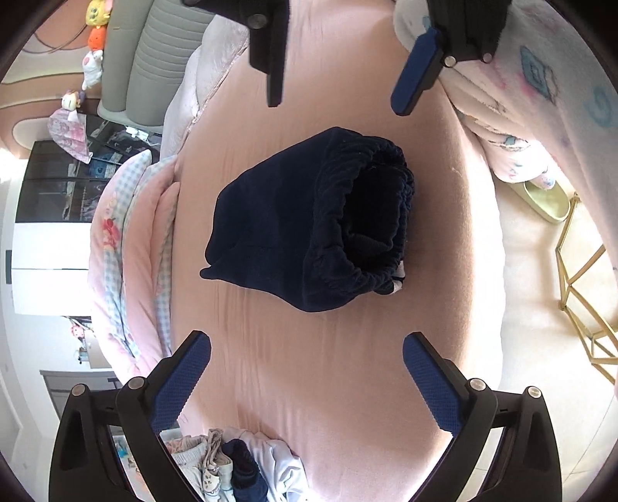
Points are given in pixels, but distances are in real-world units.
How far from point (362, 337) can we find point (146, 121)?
5.501 feet

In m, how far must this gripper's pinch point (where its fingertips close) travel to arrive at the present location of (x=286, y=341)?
0.070

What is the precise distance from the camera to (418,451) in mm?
95

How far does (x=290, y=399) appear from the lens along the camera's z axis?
0.188m

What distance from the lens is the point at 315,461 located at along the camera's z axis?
0.161 meters

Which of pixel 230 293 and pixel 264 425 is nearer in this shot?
pixel 264 425

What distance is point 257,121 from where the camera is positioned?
0.254 meters

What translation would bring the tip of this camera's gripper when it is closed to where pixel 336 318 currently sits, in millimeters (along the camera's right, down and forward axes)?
(20, 1, 21)

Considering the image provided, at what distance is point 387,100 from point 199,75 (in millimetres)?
715

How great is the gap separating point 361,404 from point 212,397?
360 millimetres

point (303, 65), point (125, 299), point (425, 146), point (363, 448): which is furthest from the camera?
point (125, 299)

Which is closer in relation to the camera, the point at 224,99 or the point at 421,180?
the point at 421,180

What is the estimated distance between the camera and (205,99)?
0.544 m

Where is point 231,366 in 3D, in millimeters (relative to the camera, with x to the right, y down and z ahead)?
(-101, 139, 290)

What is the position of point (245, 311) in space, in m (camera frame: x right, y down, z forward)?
(-0.065, 0.051, 0.251)

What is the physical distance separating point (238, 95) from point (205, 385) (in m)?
0.542

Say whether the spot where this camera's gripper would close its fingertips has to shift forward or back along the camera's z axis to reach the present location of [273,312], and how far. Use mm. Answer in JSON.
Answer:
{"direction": "forward", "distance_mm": 78}

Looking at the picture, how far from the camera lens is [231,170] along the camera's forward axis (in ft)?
0.988

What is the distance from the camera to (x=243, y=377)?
26.0 centimetres

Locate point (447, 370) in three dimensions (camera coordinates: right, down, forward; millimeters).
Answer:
(50, 37, 66)

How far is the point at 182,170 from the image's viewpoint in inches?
25.44

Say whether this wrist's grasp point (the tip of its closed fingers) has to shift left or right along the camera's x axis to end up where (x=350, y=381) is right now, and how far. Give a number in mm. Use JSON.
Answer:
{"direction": "right", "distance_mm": 30}

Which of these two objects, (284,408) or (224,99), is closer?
(284,408)

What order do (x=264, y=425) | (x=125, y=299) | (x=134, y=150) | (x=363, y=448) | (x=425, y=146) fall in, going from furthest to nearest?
(x=134, y=150) → (x=125, y=299) → (x=264, y=425) → (x=363, y=448) → (x=425, y=146)

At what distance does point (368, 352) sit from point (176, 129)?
3.254 ft

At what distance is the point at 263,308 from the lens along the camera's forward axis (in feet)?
0.729

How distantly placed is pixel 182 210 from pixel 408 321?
614 millimetres
